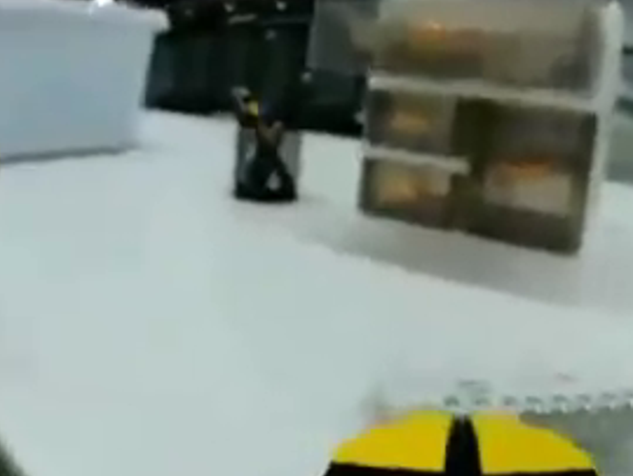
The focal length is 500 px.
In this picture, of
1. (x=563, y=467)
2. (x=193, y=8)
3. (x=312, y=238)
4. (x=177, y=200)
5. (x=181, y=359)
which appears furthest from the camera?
(x=193, y=8)

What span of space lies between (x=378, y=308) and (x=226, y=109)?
581.5 cm

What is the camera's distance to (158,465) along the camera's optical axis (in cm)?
16.2

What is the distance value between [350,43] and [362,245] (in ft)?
0.561

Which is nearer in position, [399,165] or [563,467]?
[563,467]

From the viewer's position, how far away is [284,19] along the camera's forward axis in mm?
5299

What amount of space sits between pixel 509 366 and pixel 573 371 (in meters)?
0.034

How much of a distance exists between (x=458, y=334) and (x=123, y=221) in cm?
32.4

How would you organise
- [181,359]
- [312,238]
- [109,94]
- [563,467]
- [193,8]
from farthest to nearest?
[193,8]
[109,94]
[312,238]
[181,359]
[563,467]

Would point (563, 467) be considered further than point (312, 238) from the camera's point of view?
No

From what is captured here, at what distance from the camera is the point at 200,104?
5.918 m

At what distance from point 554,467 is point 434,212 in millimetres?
393

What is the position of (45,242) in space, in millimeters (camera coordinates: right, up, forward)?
(-230, -10, 372)

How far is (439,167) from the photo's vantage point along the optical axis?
1.464 ft

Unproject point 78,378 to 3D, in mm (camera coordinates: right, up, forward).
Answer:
(-114, -65, 207)

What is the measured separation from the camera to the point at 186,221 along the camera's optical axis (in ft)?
1.539

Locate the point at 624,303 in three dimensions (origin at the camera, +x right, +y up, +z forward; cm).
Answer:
(21.7, -5.3, 30.6)

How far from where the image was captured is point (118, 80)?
2.617 ft

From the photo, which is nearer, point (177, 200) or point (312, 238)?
point (312, 238)

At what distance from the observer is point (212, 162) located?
816mm

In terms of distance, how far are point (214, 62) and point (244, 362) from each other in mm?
6047

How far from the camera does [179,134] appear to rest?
1.204 meters

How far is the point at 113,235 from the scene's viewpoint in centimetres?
40.8
